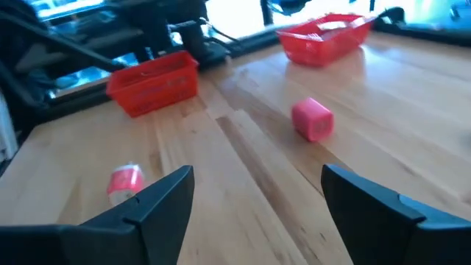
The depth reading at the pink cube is 259 mm.
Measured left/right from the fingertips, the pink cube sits 66 mm to the right.
